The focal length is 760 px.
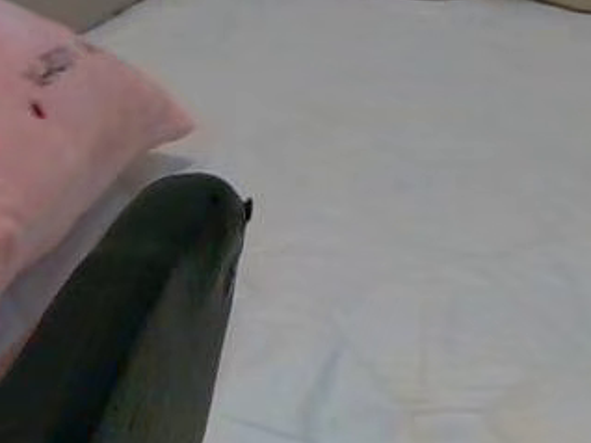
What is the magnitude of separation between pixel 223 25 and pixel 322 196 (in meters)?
0.398

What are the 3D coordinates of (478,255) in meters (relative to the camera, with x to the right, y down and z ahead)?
(0.118, 0.023, 0.478)

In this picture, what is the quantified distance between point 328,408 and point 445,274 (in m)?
0.135

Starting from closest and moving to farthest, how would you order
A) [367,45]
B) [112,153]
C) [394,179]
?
[112,153] → [394,179] → [367,45]

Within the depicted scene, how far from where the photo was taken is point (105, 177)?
422 millimetres

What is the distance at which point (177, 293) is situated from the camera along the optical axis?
0.080m

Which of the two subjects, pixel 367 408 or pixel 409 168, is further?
pixel 409 168

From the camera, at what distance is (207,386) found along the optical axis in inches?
3.74

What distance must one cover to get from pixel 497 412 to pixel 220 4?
2.298ft

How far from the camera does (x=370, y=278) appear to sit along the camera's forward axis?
0.451 meters

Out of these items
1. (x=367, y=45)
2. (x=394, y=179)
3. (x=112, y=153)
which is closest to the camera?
(x=112, y=153)

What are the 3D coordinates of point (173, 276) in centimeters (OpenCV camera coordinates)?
(-1.2, 0.5, 7.9)

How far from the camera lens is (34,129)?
0.364 m

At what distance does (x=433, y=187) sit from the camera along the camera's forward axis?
0.556 metres

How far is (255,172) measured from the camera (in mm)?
562

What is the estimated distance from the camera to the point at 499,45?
2.800 ft

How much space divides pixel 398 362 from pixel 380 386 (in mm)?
20

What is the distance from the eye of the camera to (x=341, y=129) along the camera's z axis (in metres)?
0.637

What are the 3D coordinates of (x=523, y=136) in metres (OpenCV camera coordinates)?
(0.200, -0.073, 0.640)

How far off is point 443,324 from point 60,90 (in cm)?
23.4

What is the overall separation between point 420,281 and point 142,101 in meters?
0.201

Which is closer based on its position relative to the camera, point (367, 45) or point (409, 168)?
point (409, 168)

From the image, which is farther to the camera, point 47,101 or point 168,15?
point 168,15
